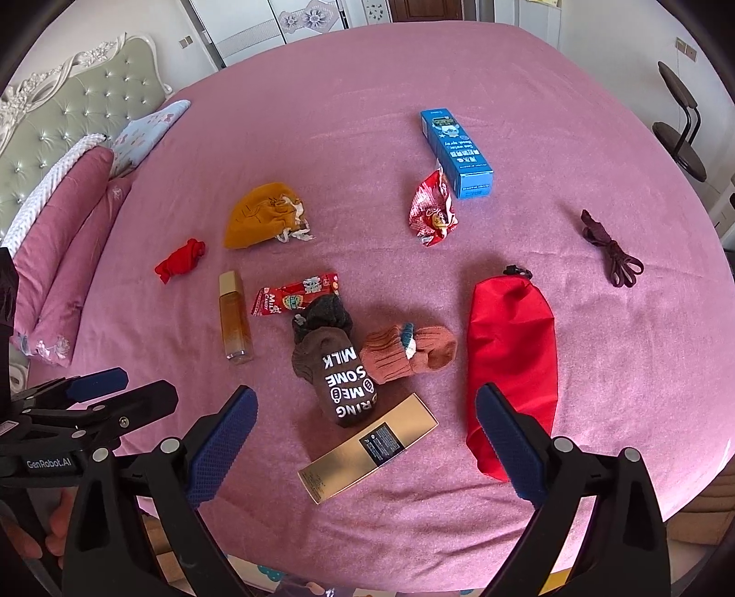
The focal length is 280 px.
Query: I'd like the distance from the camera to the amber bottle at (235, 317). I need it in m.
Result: 0.318 meters.
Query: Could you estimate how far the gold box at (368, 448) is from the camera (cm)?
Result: 21.4 centimeters.
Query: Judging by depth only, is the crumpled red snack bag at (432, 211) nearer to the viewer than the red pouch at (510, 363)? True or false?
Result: False.
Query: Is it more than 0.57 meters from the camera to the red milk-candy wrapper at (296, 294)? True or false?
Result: False.
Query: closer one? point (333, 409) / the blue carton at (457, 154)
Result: Point (333, 409).
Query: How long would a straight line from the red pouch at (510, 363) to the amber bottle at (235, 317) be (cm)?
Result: 30.7 centimeters.
